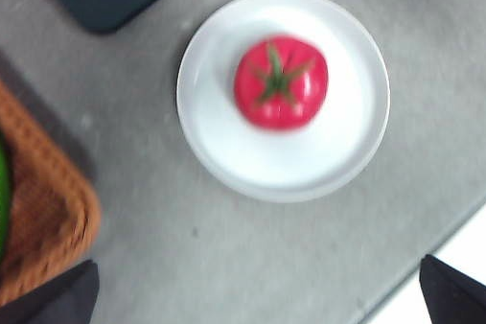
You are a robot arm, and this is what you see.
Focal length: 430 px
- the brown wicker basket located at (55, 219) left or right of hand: left
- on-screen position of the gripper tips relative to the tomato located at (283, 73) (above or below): below
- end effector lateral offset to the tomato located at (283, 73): right: 16 millimetres
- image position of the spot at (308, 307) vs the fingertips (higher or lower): lower
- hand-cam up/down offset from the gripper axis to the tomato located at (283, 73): up: 20 millimetres
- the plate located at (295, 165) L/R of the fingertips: right
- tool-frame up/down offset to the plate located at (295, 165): down: 64 millimetres
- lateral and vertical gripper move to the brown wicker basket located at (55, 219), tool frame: left: 172 millimetres and down: 99 millimetres
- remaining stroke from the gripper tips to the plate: 258 millimetres
